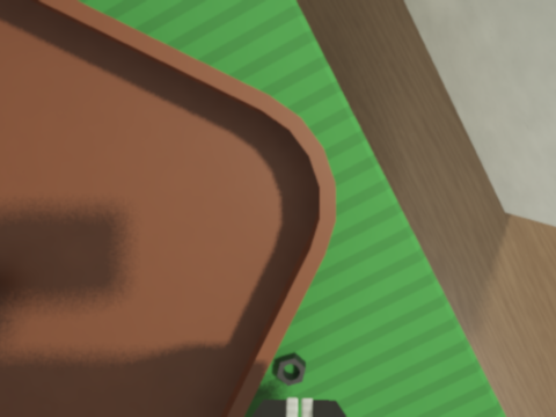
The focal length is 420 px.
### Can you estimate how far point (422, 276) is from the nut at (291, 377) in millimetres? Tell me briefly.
The distance of the nut at (291, 377) from point (422, 276) is about 62 millimeters.

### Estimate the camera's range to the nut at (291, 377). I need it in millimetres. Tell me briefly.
The range from the camera to the nut at (291, 377) is 157 millimeters.

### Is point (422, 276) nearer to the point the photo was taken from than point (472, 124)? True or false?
true

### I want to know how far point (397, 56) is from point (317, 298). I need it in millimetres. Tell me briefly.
Going straight from point (397, 56) to point (317, 298) covers 983 millimeters.

